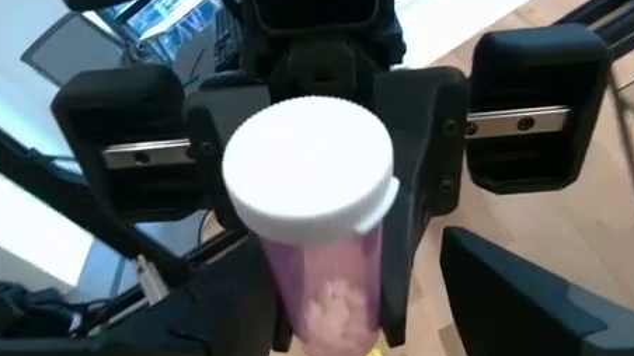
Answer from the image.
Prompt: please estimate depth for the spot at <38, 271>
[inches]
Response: It's roughly 106.7 inches from the lens.

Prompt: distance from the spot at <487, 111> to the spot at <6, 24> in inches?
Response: 136.3 inches

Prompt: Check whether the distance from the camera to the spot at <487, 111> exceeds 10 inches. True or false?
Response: False

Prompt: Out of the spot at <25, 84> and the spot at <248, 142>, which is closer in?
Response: The spot at <248, 142> is closer.

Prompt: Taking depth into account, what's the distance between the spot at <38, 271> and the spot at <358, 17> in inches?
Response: It's about 122.4 inches.

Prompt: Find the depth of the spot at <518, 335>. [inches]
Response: The spot at <518, 335> sits about 2.9 inches away.

